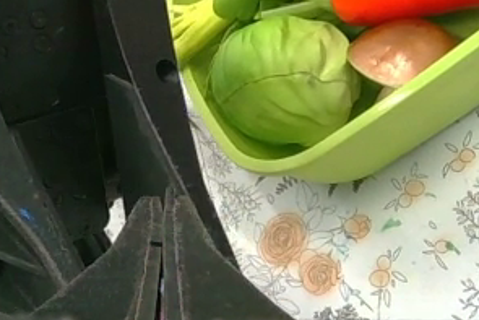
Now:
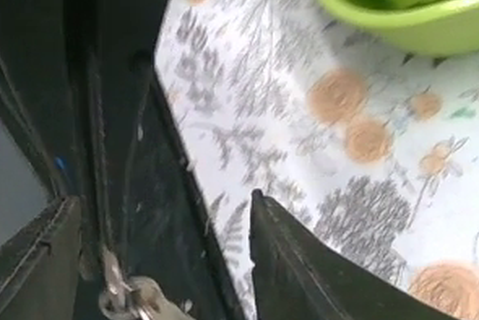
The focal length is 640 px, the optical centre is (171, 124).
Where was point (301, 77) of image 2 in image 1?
[248, 231]
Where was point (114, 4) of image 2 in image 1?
moved
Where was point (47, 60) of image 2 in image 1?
moved
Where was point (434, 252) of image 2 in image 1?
out of view
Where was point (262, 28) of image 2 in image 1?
hidden
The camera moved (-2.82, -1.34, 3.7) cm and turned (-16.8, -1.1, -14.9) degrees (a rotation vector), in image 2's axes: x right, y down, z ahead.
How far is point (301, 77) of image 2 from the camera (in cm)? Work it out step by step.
Same point in image 1: (248, 231)
Lens distortion: small
Corrected for the turn = (248, 231) rotated by (16.8, 1.1, 14.9) degrees = (254, 62)
Disparity in x = 254 − 301 = -47 px
Pixels from centre = 254 − 171 = 83 px
Depth = (focal length × move right − pixels from centre × move ahead) / disparity = (640 × (-2.82) − 83 × 3.7) / (-47) = (-1804.8 − 307.1) / (-47) = -2111.9 / (-47) = 44.9 cm
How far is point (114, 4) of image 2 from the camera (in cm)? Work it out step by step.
Same point in image 1: it moved, so can't triangulate
Depth ≈ 16.8 cm
